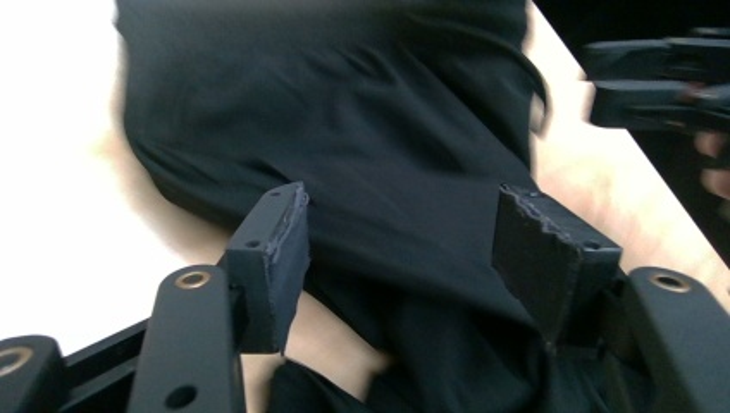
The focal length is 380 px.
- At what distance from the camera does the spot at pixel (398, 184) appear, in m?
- The depth is 0.24 m.
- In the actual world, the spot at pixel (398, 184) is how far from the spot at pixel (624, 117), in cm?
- Around 13 cm.
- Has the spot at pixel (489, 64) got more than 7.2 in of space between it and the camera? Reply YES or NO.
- YES.
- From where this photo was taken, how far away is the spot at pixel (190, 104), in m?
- Estimated at 0.20 m.
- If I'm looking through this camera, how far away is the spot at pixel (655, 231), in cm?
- Estimated at 37 cm.
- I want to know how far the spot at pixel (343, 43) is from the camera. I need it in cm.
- The camera is 26 cm from the spot at pixel (343, 43).
